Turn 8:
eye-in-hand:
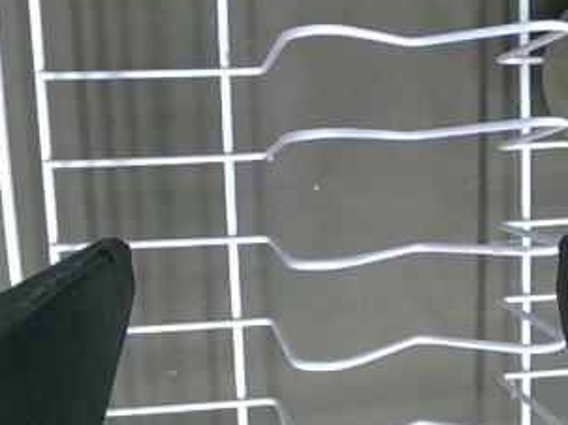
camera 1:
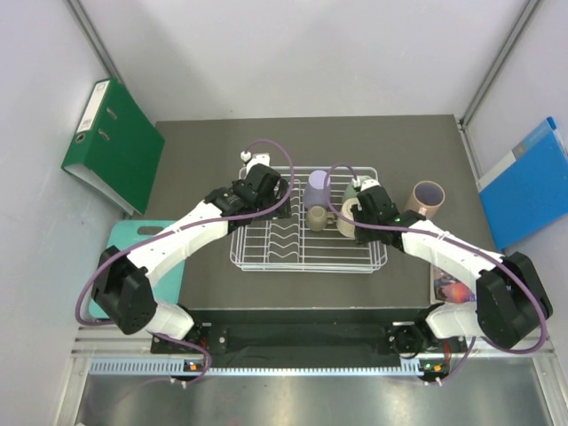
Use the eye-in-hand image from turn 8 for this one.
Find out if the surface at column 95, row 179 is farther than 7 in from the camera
yes
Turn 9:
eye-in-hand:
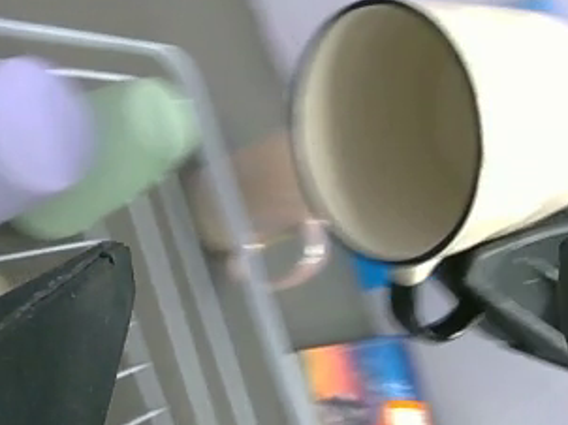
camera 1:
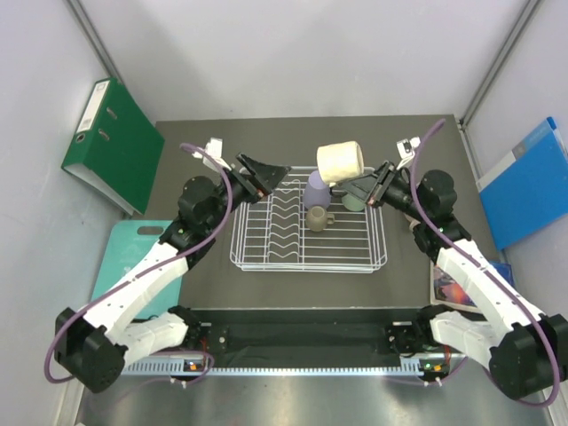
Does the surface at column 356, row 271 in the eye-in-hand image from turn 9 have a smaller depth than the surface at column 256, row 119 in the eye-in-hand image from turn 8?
no
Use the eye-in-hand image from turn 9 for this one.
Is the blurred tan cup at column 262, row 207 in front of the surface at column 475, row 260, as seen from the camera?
no
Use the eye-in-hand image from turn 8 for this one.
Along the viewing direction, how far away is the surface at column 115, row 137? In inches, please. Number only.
10.8
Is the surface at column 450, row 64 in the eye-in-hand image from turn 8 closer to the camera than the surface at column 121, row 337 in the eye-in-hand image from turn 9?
no
